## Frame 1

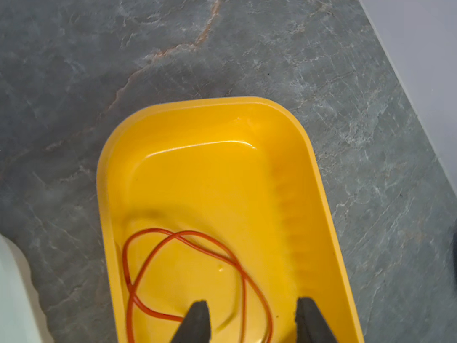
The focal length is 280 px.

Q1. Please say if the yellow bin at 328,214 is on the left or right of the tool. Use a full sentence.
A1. To center on the yellow bin at 328,214, the arm must translate right.

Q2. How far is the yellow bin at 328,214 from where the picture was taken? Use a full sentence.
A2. The yellow bin at 328,214 appears at a camera distance of 23.1 cm.

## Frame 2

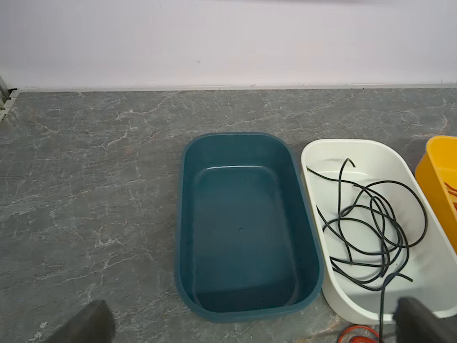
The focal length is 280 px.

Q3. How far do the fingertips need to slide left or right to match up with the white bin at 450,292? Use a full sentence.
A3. Seen from the wrist camera, the white bin at 450,292 is offset from the fingertips by 23.7 cm right.

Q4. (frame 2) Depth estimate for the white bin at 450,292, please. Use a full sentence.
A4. The white bin at 450,292 has a depth from the camera of 32.8 cm.

